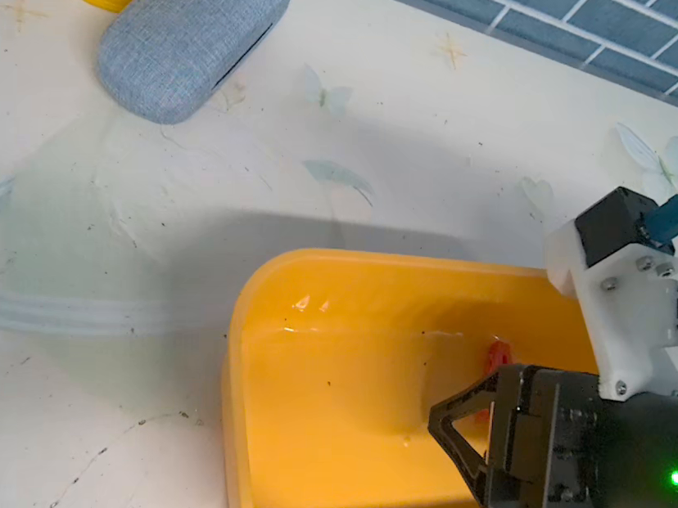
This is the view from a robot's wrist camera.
- Give me the range from the camera to the spot at (137,465).
- 258 millimeters or so.
- From the camera, how far is the spot at (571,209)?
- Its depth is about 490 millimeters.
- Tell me the distance between the camera and the spot at (69,355).
- I'd estimate 266 millimeters.
- What distance separates the spot at (73,53) from the camera?
- Roughly 339 millimeters.
- Measure the spot at (423,135) to the spot at (69,355), straight line.
- Around 299 millimeters.
